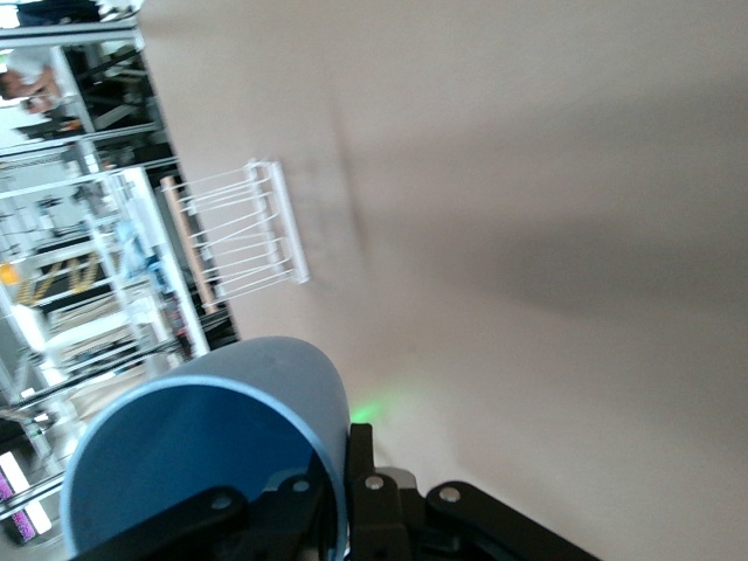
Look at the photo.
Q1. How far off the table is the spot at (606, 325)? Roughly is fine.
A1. 0 millimetres.

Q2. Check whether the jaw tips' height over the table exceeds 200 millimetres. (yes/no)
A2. Yes.

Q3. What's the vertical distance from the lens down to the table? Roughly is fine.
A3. 312 millimetres.

